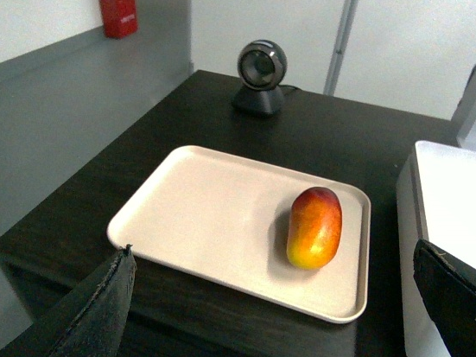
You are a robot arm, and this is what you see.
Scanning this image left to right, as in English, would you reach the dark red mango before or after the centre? after
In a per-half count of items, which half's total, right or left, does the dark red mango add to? right
